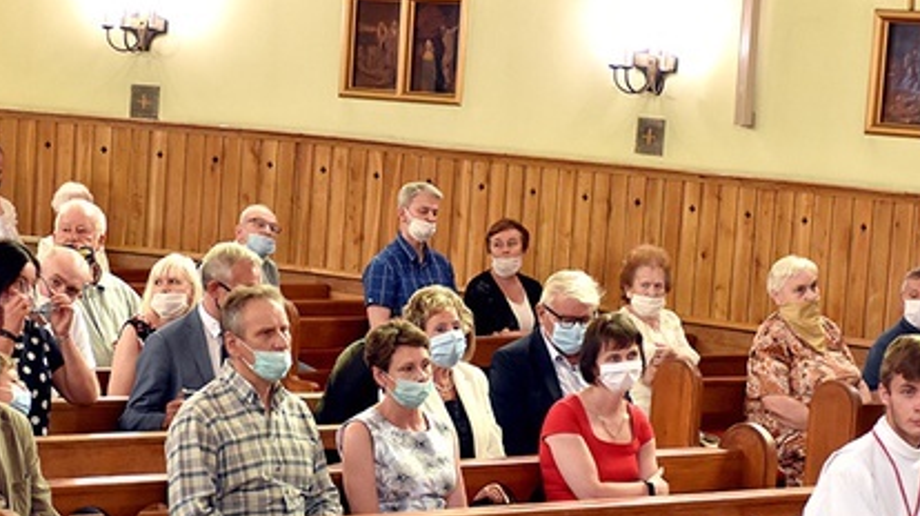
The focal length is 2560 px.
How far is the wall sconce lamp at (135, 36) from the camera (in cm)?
1526.6
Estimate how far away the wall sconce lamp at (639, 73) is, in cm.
1317.2
